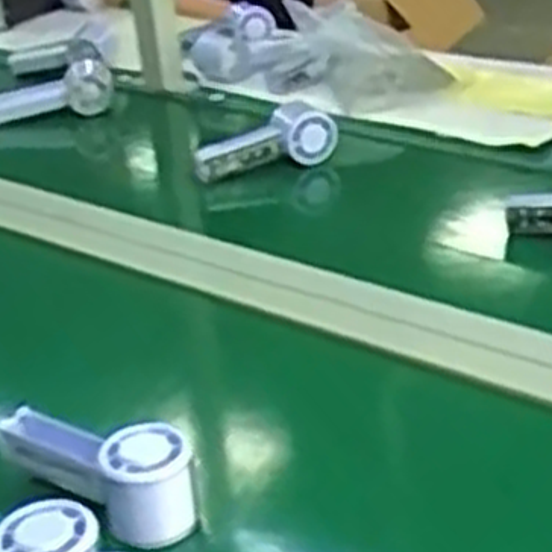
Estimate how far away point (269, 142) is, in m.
1.259
